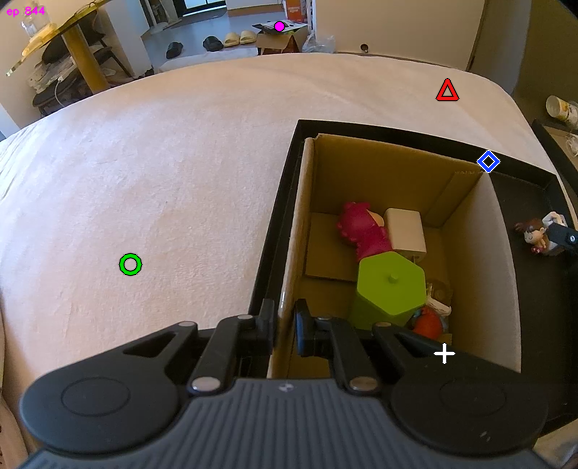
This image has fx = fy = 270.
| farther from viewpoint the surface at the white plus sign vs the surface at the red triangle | the surface at the red triangle |
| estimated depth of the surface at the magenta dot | 1057 millimeters |
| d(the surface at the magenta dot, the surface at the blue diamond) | 1307 millimeters |
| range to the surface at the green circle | 257 millimeters |
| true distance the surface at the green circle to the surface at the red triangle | 554 millimeters |
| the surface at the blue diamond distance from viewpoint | 268 millimeters |
